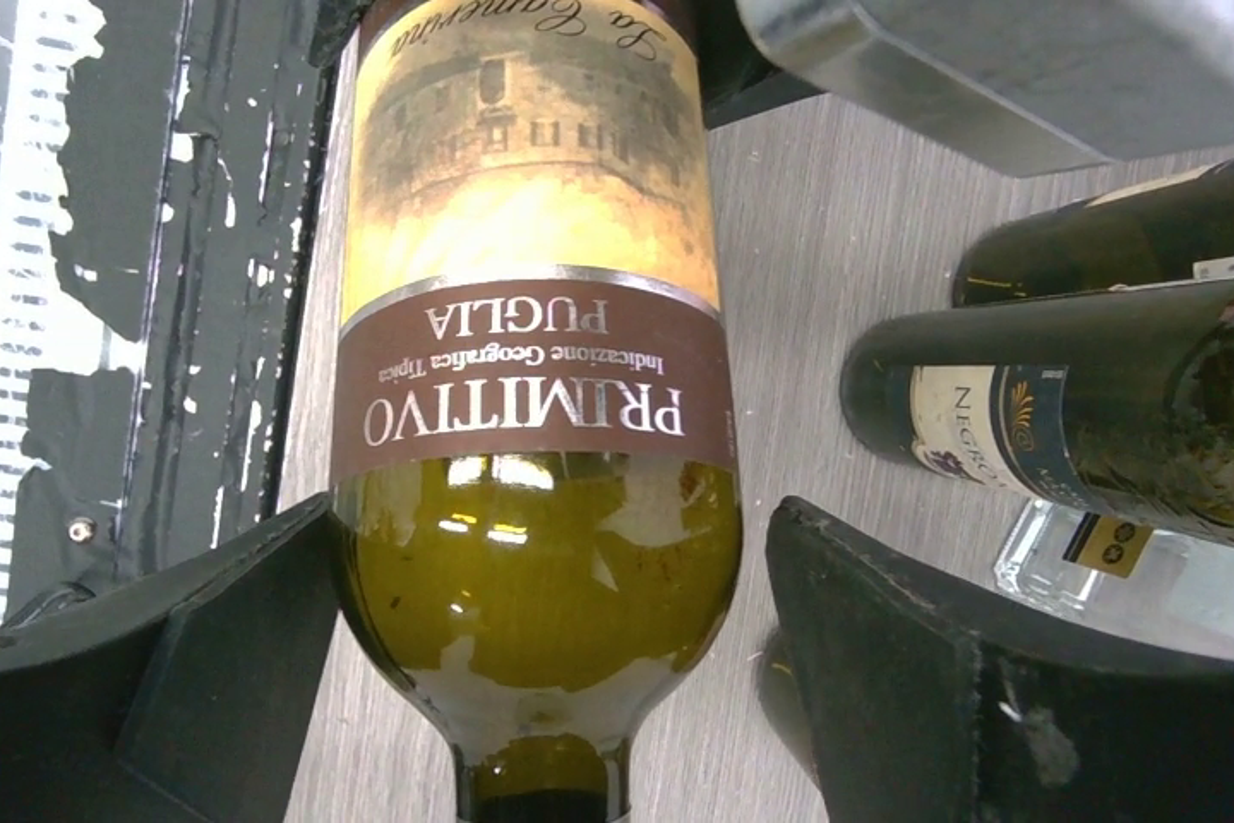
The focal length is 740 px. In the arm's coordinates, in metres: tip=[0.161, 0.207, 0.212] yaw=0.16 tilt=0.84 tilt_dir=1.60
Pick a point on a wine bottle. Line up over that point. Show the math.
Wine bottle: at (1205, 223)
Where the gripper would land: (553, 510)
Error right in the image ~ 0.222 m
Error up in the image ~ 0.078 m
Image right, in the arm's axes = (cos(yaw), sin(yaw)) = (cos(0.16), sin(0.16)) = (0.987, 0.159)
Image up, in the arm's axes = (-sin(yaw), cos(yaw)) = (-0.159, 0.987)
Move = error right * image right + error up * image up = 0.222 * (0.987, 0.159) + 0.078 * (-0.159, 0.987) = (0.207, 0.112) m
New position = tip + move = (0.161, 0.207) + (0.207, 0.112) = (0.368, 0.319) m
Length of the move = sqrt(0.207**2 + 0.112**2) = 0.235 m
Lined up before moving (within 0.02 m)? 0.235 >= 0.02, so no
